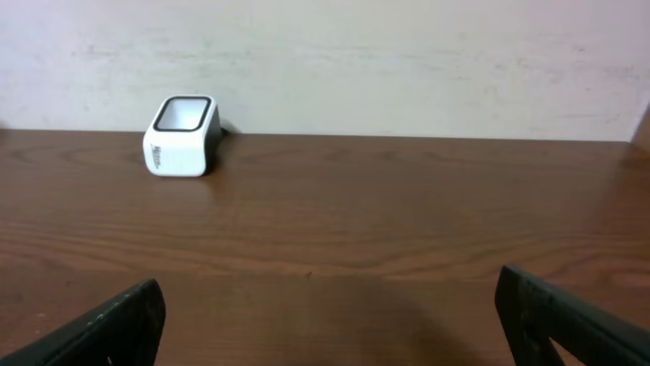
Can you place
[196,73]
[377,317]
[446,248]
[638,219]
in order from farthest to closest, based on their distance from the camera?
[196,73] > [638,219] > [446,248] > [377,317]

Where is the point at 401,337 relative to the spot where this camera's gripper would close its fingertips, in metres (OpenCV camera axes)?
(0.065, 0.091, 0.171)

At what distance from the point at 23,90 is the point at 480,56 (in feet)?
2.61

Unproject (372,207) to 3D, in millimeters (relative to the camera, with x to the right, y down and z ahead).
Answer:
(64, 33, 419)

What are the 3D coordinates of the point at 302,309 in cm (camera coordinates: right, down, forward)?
(-1.7, 11.2, 28.8)

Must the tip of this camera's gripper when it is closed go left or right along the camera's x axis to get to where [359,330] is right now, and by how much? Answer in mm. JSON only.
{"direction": "right", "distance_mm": 31}

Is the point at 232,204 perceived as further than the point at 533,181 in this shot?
No

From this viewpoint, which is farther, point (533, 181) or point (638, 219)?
point (533, 181)

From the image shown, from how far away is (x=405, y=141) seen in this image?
59.3cm

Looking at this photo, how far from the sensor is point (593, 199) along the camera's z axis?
0.44 m

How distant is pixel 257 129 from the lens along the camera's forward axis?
0.61m

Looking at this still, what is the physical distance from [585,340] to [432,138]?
57.4 cm

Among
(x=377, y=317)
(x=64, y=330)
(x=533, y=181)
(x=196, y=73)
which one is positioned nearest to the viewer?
(x=64, y=330)

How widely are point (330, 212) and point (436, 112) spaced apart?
30.1 centimetres

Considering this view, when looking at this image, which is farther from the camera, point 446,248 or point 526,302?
point 446,248

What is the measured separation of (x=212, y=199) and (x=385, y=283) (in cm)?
24.6

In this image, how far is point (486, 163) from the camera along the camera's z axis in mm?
527

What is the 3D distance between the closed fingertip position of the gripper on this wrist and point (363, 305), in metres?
0.21

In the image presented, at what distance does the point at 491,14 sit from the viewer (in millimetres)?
498

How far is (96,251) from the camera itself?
34.7 centimetres

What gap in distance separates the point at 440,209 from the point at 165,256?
32.6 centimetres

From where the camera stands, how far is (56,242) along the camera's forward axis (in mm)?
357

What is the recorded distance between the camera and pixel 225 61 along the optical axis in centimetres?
54.6

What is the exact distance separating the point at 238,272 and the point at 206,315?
52 millimetres

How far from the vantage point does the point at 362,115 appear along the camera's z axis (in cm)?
58.6

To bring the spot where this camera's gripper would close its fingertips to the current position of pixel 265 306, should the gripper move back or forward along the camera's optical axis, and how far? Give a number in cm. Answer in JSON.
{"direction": "forward", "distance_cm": 19.5}

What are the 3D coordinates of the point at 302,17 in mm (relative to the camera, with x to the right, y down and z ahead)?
(-31, -254, 509)
